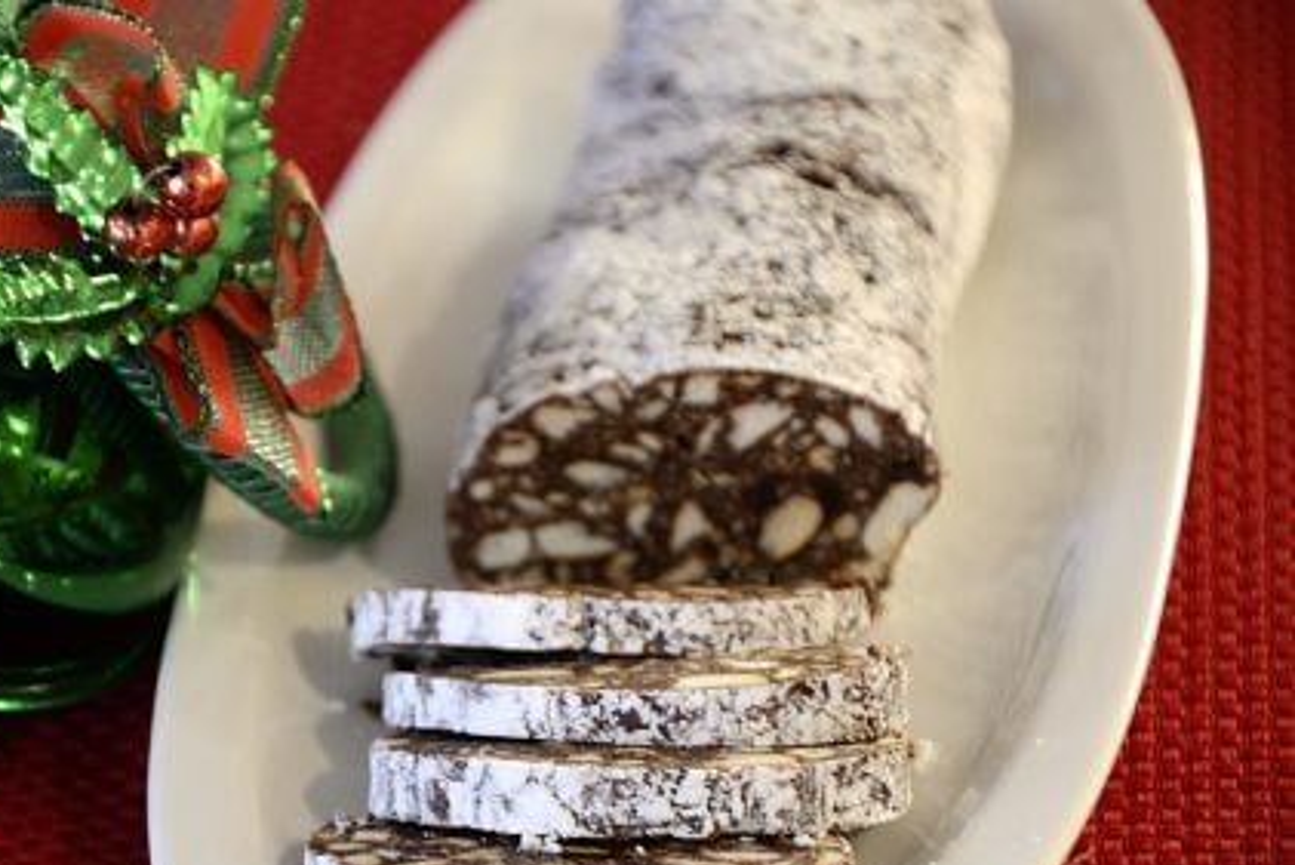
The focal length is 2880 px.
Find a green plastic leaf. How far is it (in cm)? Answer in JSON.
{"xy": [244, 180], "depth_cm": 37.4}
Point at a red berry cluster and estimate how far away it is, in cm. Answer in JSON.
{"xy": [170, 210], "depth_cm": 36.2}
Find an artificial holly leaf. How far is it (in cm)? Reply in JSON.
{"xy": [59, 140], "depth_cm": 35.6}
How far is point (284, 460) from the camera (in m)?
0.399
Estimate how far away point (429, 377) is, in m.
0.457
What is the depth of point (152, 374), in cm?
38.3
